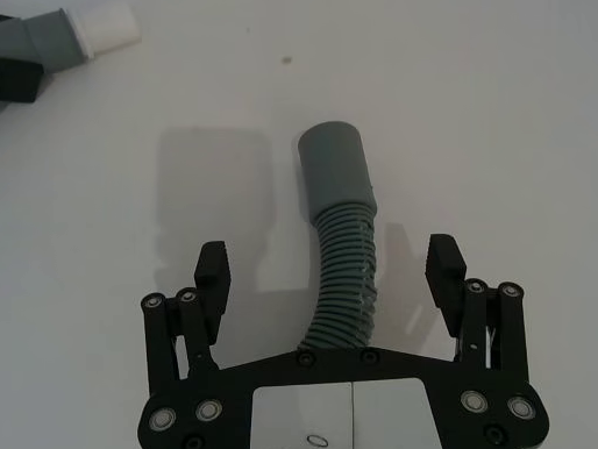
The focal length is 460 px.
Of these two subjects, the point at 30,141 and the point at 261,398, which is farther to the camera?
the point at 30,141

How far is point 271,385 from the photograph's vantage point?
0.111 m

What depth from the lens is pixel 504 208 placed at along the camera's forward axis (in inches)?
7.68

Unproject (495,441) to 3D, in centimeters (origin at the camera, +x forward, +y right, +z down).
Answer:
(10.0, 4.3, 4.7)

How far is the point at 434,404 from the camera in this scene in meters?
0.105

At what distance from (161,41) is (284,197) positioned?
9.8cm

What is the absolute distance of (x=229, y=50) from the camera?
0.214 metres

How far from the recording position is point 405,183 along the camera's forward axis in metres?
0.196

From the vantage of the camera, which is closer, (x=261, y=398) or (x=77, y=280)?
(x=261, y=398)

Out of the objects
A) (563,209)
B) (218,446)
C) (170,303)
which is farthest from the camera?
(563,209)

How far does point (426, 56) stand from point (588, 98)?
85 millimetres

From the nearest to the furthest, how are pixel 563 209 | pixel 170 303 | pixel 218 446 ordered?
1. pixel 218 446
2. pixel 170 303
3. pixel 563 209

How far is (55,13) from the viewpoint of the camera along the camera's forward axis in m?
0.188

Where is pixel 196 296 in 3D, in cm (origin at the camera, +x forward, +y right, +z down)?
(15.1, -3.3, 2.3)

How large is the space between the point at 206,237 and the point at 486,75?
0.158m

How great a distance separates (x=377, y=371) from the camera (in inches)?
4.45

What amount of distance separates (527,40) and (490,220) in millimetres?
112

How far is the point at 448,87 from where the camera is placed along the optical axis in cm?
21.7

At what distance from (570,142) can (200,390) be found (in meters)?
0.199

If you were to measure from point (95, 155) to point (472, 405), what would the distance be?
0.540 feet

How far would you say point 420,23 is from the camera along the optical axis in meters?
0.231

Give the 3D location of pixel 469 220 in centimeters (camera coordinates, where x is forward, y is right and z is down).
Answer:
(19.1, 7.2, -0.2)
